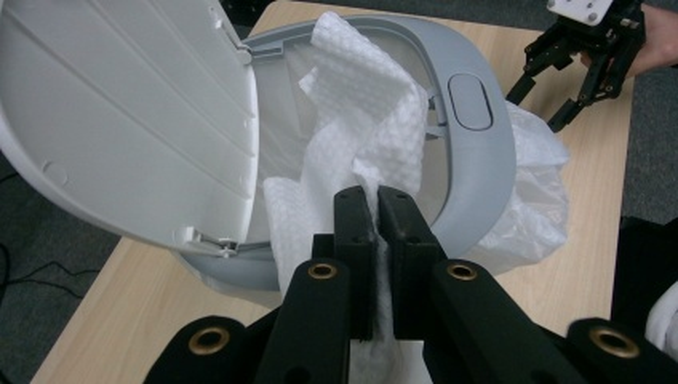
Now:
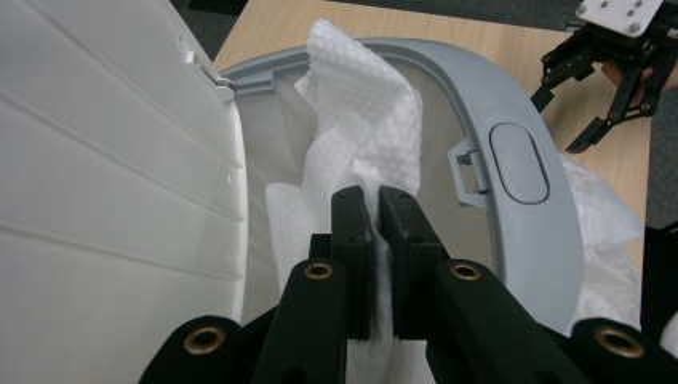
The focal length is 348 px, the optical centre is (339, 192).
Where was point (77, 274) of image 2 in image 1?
[141, 141]
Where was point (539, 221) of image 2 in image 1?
[482, 143]
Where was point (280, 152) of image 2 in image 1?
[288, 116]
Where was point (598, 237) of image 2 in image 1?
[531, 159]
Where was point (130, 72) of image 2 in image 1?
[177, 24]
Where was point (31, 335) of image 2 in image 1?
[116, 163]
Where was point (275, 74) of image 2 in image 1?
[285, 43]
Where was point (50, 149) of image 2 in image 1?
[128, 58]
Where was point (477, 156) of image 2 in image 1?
[438, 98]
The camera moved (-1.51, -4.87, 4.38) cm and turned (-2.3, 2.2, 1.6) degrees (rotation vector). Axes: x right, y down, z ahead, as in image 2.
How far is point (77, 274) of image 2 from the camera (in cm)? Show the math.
Same point in image 1: (141, 141)
Lens distortion: small
Corrected for the turn = (141, 141) rotated by (2.3, -2.2, -1.6) degrees = (120, 131)
Parallax in y = 131 - 274 = -143 px
Pixels from centre = 131 - 192 = -61 px
Depth = (focal length × move down - pixels from centre × move ahead) / parallax = (348 × (-4.87) - (-61) × 4.38) / (-143) = (-1694.76 - (-267.18)) / (-143) = -1427.58 / (-143) = 10.0 cm
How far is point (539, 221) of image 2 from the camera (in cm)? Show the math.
Same point in image 1: (482, 143)
Lens distortion: small
Corrected for the turn = (482, 143) rotated by (2.3, -2.2, -1.6) degrees = (466, 126)
Parallax in y = 126 - 221 = -95 px
Pixels from centre = 126 - 192 = -66 px
Depth = (focal length × move down - pixels from centre × move ahead) / parallax = (348 × (-4.87) - (-66) × 4.38) / (-95) = (-1694.76 - (-289.08)) / (-95) = -1405.68 / (-95) = 14.8 cm
